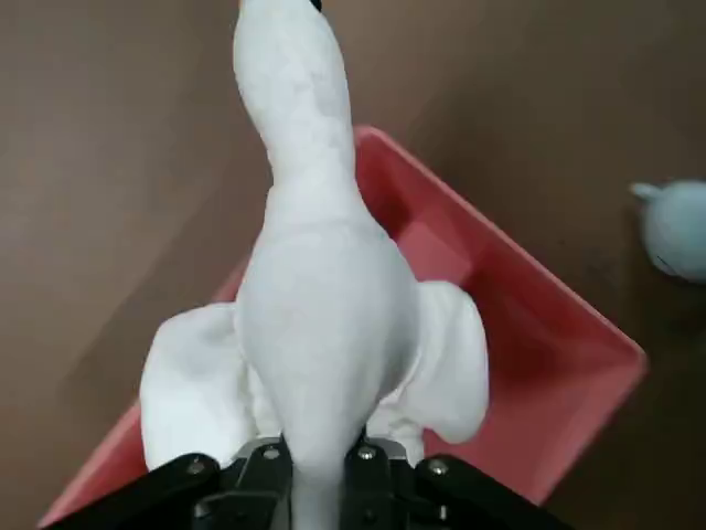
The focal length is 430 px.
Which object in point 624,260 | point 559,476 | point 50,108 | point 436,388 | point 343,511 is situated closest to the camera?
point 343,511

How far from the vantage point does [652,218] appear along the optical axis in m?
0.33

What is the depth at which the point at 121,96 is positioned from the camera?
33.9 cm

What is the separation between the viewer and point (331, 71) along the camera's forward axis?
16.5 centimetres

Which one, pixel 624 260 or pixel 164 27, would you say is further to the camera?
pixel 624 260

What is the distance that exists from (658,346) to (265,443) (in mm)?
392

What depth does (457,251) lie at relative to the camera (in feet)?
1.14

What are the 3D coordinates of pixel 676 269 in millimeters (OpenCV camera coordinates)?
(259, 2, 341)

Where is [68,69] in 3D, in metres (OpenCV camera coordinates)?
(-0.226, -0.157, 0.336)

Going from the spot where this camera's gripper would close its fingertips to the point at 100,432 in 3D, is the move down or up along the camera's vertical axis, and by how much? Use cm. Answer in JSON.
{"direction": "down", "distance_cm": 8.2}

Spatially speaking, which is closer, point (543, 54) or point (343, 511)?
point (343, 511)

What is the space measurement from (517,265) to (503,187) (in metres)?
0.11

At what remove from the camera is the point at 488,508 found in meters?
0.09

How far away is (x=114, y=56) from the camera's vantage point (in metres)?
0.34

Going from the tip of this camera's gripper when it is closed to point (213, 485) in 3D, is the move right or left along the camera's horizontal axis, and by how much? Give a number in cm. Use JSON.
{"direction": "left", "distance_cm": 2.5}

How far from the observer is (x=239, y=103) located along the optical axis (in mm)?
345

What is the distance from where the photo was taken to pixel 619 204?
14.44 inches

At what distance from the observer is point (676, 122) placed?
36.7cm

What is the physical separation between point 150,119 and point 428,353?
31.0 centimetres

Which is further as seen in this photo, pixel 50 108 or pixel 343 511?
pixel 50 108

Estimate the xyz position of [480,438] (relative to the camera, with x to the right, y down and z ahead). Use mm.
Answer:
(99, 135, 335)

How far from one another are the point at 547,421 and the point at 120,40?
43.0 centimetres

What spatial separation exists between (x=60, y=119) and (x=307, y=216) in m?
0.31

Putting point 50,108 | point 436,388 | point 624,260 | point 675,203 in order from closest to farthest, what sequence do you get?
point 436,388
point 675,203
point 50,108
point 624,260

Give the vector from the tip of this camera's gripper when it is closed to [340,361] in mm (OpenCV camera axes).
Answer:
(5, -28, -37)

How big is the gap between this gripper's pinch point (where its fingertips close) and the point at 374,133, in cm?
16.5

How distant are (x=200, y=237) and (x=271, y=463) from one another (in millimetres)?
274
